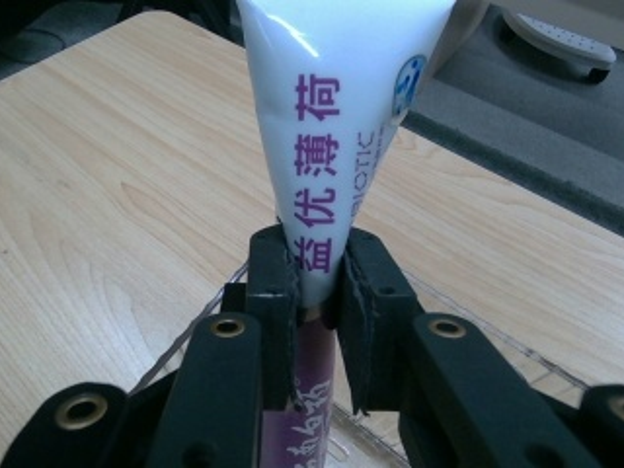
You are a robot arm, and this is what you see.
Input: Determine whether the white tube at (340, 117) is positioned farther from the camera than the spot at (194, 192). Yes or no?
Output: no
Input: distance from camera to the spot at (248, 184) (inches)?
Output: That's 11.4 inches.
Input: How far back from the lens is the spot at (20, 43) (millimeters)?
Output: 1336 millimeters, roughly.
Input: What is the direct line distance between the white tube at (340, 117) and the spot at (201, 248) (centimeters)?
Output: approx 19.6 centimeters
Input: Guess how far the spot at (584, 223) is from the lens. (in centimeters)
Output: Somewhere near 31.1 centimeters.
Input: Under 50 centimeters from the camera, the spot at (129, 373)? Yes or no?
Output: yes
